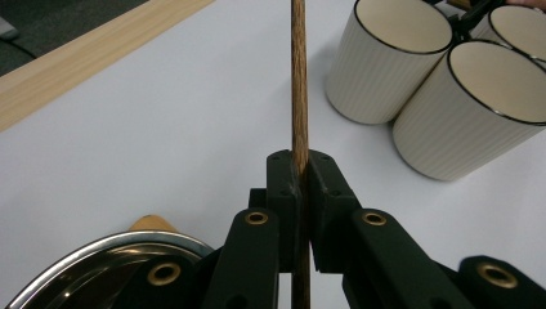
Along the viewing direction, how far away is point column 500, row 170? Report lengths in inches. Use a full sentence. The camera sees point column 500, row 170 at a depth of 11.2 in.
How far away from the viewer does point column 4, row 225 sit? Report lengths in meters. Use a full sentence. Point column 4, row 225 appears at a camera distance of 0.204 m.
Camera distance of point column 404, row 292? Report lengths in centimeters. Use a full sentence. Looking through the camera, point column 404, row 292 is about 4.9 cm away.
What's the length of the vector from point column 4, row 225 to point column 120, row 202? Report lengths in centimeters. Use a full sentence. The direct distance between point column 4, row 225 and point column 120, row 202 works out to 7.8 cm.
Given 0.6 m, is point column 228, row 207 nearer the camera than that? Yes.
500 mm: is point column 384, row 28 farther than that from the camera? No.
